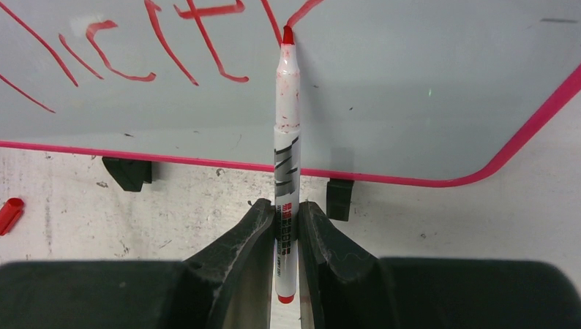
please estimate depth for the red cap @ 4,216
26.5 cm
Find the depth of the spot at pixel 104,85.
14.1 cm
What is the distance between the camera and the spot at pixel 424,241?
18.6 cm
How far into the scene is the spot at pixel 178,21, counting from the camera?
10.4 cm
